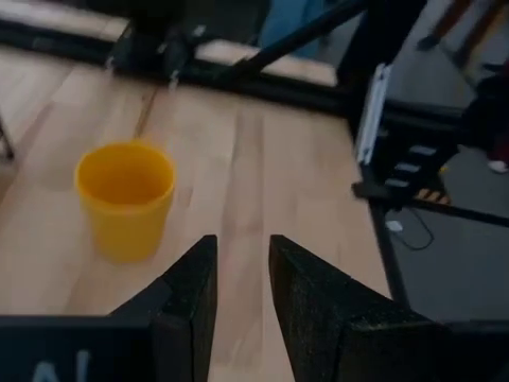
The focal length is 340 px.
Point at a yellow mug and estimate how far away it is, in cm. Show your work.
Pixel: (124, 175)
Opposite edges: (113, 143), (150, 254)
Size in pixels = sqrt((150 - 113)^2 + (254 - 143)^2) = 117 px
Real size ≈ 11.9 cm
Distance = focal length * real size / size in pixels = 340 * 11.9 / 117 = 34.6 cm
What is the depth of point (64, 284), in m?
0.327
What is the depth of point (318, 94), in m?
0.612
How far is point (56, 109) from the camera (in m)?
0.494
